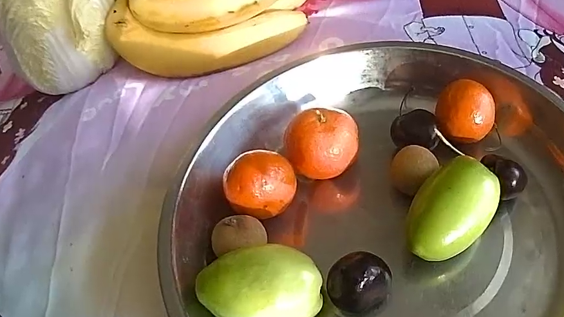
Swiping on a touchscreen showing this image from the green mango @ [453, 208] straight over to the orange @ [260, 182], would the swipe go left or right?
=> left
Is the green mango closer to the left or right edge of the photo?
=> right
